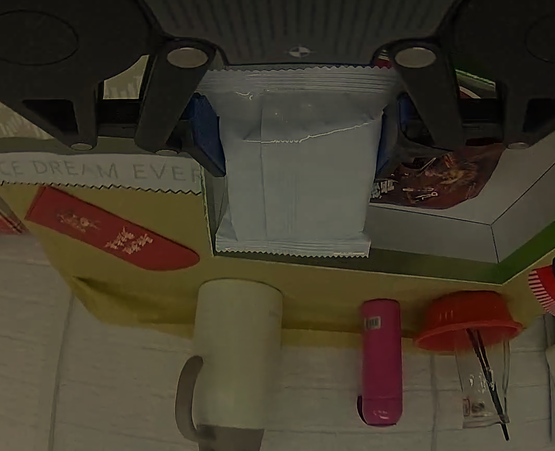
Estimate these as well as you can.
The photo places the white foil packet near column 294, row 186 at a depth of 14.3 cm.
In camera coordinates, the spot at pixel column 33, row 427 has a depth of 51.1 cm.
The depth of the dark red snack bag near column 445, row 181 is 29.3 cm.
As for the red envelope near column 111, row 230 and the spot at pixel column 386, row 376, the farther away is the spot at pixel column 386, row 376.
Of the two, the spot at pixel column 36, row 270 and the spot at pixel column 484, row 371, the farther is the spot at pixel column 36, row 270.
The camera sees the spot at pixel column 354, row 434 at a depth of 57.2 cm.
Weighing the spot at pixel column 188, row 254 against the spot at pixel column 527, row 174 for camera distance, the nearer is the spot at pixel column 527, row 174.
